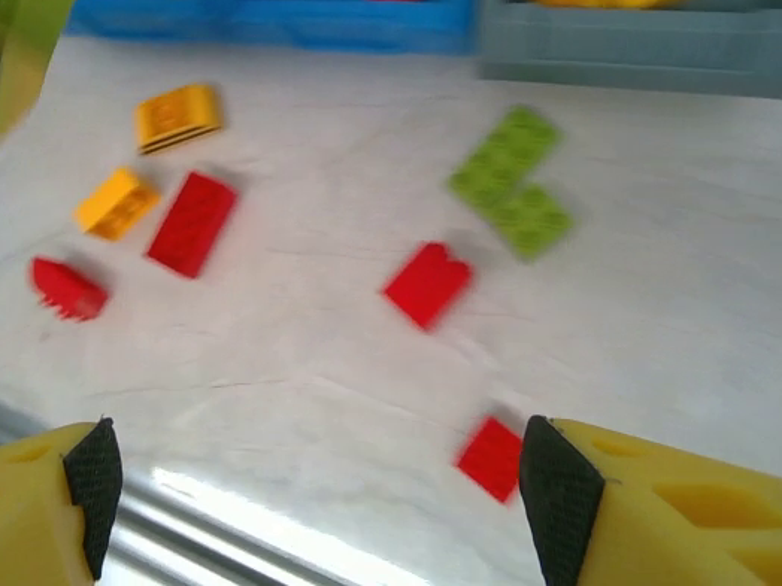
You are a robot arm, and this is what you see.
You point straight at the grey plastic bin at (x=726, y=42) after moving 7.5 inches to the right and 1.2 inches up.
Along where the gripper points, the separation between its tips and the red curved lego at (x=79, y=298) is 9.8 inches.
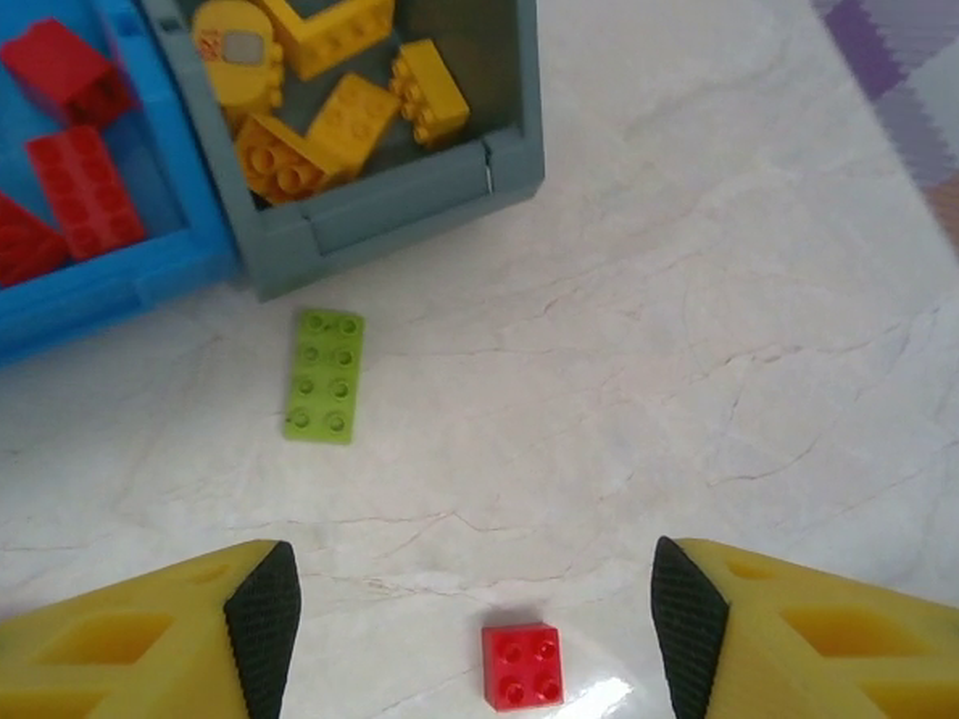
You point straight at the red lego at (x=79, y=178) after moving 7.1 inches to the left and 0.4 inches up.
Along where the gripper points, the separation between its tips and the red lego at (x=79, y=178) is 8.9 inches.
